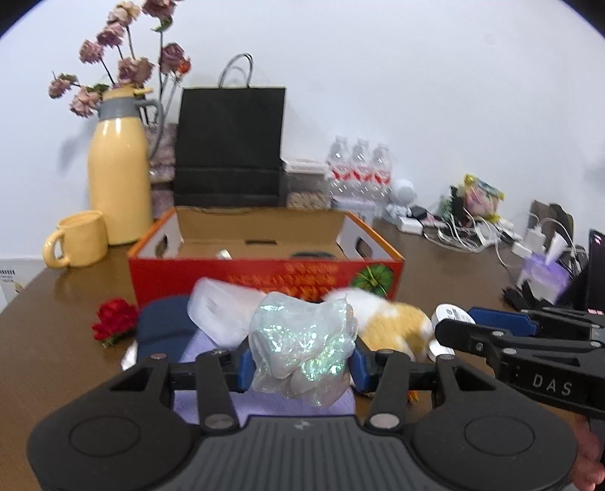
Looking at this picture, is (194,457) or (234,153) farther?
(234,153)

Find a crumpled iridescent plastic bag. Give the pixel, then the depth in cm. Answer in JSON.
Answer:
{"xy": [301, 346], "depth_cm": 12.3}

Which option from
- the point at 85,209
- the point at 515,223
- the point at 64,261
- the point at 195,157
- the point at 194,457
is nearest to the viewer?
the point at 194,457

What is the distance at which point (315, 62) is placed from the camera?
60.4cm

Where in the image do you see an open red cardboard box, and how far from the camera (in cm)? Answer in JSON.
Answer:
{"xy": [265, 270], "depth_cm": 30.1}

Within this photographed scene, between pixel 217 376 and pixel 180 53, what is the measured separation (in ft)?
2.073

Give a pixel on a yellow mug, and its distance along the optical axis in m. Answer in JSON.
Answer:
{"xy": [78, 244], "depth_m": 0.361}

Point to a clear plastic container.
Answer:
[219,314]

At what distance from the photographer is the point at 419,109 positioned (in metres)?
0.694

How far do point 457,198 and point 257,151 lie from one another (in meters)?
0.637

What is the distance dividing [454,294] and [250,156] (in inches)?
20.23

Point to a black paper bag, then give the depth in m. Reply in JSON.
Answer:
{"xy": [231, 147], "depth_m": 0.586}

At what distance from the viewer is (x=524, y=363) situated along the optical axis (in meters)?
0.093

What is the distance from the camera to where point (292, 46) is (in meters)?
0.573

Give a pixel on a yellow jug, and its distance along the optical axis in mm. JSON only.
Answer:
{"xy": [117, 181], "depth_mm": 423}

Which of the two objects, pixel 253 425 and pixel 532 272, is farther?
pixel 532 272

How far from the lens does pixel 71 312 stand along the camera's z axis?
272 mm

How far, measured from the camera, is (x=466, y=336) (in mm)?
149

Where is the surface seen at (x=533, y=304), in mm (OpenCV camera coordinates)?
(404, 56, 371)

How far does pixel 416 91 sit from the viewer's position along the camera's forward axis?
0.667 m

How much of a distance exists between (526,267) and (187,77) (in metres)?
0.927

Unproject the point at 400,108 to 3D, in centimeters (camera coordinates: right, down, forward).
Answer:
(28.3, -48.4, 68.8)

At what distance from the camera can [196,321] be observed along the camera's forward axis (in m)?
0.228
